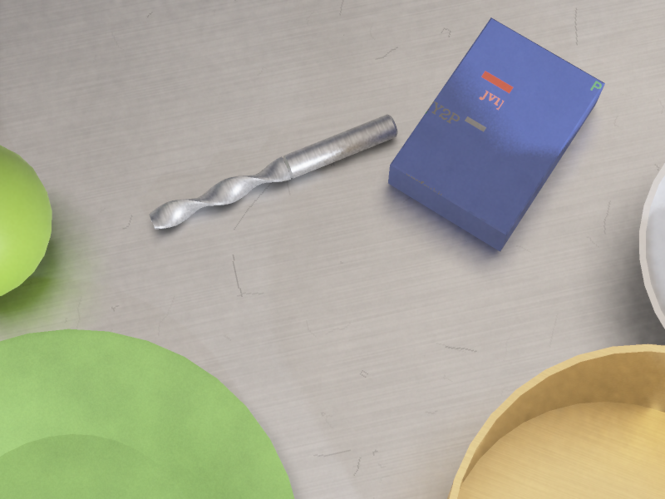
- range pixel <120, 394> to the box at <495, 133>: 8.6 inches
- camera range to the box at <495, 133>: 26.4 inches
- distance from camera to pixel <566, 318>: 26.4 inches
